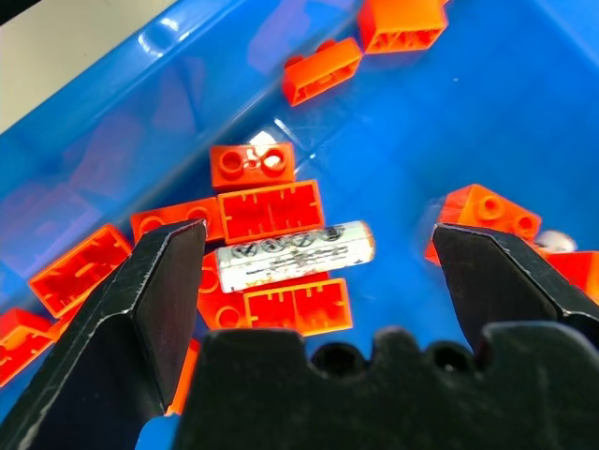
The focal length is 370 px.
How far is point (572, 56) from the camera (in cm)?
17.0
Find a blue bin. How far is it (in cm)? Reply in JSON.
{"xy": [493, 108], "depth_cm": 16.1}
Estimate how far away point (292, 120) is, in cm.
14.8
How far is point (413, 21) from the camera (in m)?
0.145
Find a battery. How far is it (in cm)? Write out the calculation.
Pixel: (287, 257)
Edge pixels: (218, 271), (373, 240)
Span in pixels = sqrt((373 - 218)^2 + (271 - 240)^2) = 158 px
Physical span ≈ 5.0 cm
Distance = focal length * physical span / span in pixels = 370 * 5.0 / 158 = 11.7 cm
